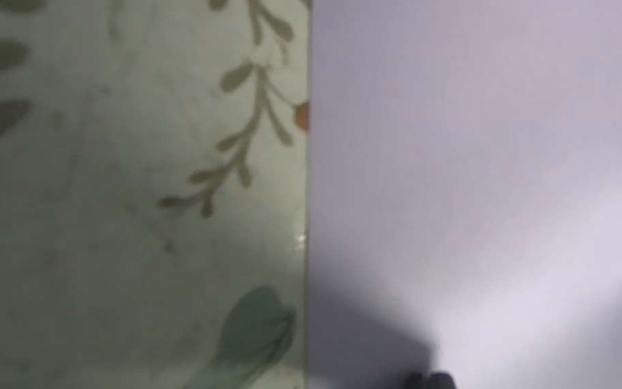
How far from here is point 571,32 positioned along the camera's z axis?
0.252 ft

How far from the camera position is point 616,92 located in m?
0.09

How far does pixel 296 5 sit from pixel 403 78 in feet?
0.07

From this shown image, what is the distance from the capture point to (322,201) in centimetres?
7.6

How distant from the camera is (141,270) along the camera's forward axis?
7.1cm

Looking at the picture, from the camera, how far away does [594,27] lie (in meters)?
0.08

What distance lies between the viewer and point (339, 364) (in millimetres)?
90

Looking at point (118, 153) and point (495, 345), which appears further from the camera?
point (495, 345)

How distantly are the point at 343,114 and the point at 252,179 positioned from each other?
0.02m

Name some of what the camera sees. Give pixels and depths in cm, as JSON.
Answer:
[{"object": "paper", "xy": [478, 84], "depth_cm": 7.6}]

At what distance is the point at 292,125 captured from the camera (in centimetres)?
7.0

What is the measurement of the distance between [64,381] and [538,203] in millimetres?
85

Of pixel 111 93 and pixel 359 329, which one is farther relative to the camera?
pixel 359 329

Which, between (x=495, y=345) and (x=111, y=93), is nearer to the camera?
(x=111, y=93)

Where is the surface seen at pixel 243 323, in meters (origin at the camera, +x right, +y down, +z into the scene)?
(-0.009, 0.018, 0.080)

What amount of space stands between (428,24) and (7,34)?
5.3 cm

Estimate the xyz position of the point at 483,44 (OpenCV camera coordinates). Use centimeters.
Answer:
(3.0, -2.4, 7.3)

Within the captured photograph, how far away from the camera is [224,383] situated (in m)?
0.08
